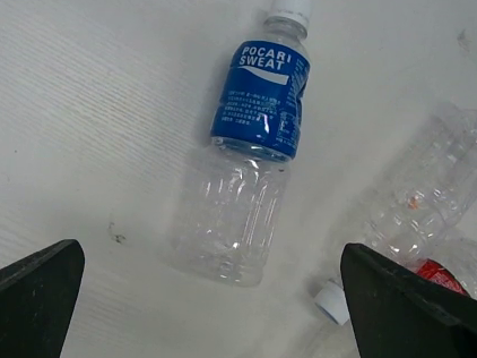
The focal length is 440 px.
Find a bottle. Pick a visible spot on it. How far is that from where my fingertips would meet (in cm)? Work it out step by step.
Where the fingertips would meet: pixel (212, 251), depth ≈ 14.9 cm
Bottle: pixel (236, 179), depth ≈ 34.6 cm
Ahead = object depth - fingertip depth = 34.6 - 14.9 = 19.7 cm
Right of the fingertips ≈ 1.2 cm
Down from the fingertips ≈ -3.3 cm
Total distance = √(ahead² + right² + down²) = √(19.7² + 1.2² + (-3.3)²) = 20.0 cm
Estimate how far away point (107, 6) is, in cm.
30.6
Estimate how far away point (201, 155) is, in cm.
33.5
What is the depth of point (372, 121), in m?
0.381
